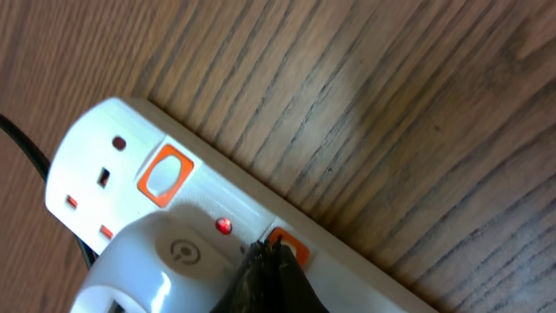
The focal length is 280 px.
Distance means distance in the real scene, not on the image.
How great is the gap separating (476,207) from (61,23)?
0.675ft

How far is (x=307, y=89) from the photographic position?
0.11 metres

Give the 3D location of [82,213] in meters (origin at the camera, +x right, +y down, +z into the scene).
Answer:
(-0.085, 0.026, 0.123)

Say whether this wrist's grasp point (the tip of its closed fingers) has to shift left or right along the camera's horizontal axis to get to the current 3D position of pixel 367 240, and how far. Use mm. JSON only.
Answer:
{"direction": "right", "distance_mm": 37}

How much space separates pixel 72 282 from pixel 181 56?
15.3cm

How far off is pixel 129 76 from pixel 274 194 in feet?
0.30

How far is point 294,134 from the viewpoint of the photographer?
11.5cm

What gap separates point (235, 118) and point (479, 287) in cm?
11.4

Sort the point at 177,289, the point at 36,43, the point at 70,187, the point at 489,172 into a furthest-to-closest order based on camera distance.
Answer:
1. the point at 36,43
2. the point at 70,187
3. the point at 489,172
4. the point at 177,289

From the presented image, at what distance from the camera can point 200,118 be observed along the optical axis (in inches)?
5.02

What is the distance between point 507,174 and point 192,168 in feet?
0.37

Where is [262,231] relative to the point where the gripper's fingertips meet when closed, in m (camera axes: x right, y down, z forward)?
(-0.004, -0.007, 0.007)

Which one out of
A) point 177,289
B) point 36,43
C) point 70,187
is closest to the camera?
point 177,289

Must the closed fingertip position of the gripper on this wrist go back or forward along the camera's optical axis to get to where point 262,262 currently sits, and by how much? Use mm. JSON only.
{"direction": "back", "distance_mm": 17}

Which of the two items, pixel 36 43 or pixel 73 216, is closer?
pixel 73 216

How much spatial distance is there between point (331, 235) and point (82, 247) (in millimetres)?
142

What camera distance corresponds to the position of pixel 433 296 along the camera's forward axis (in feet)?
0.36

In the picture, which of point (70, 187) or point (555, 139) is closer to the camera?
point (555, 139)

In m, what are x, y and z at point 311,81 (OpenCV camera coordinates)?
(0.014, -0.029, 0.110)

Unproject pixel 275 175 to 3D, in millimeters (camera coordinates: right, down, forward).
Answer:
(0, 8, 120)

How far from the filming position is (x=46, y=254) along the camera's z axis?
0.571 feet

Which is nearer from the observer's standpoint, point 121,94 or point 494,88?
point 494,88

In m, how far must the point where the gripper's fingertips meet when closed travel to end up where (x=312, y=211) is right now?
0.03

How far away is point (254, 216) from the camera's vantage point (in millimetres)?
103

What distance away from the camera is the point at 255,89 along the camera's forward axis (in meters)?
0.12

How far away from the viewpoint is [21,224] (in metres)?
0.18

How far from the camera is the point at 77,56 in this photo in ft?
0.47
